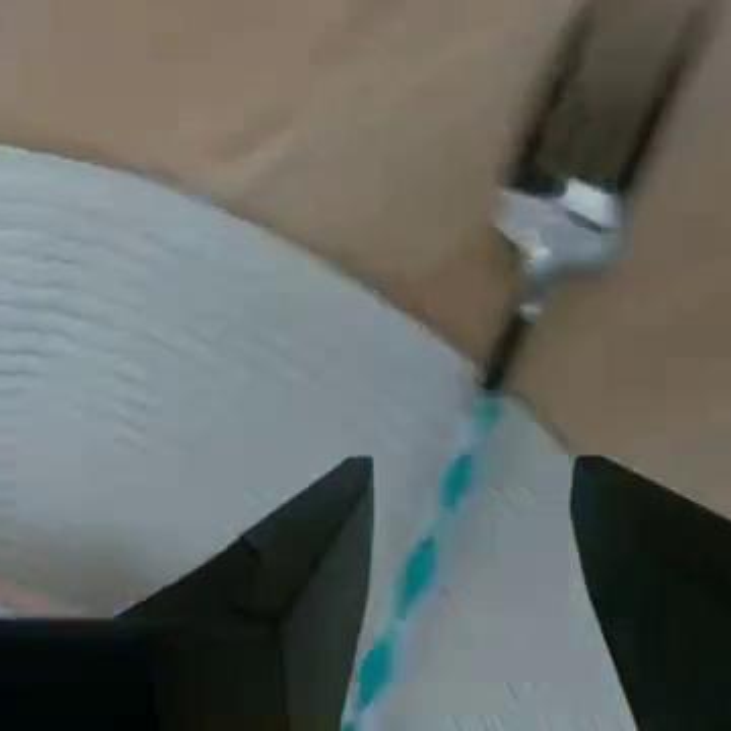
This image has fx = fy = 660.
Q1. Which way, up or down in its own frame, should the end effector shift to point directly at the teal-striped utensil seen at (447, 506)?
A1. Down.

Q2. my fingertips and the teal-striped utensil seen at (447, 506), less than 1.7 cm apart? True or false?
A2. False.

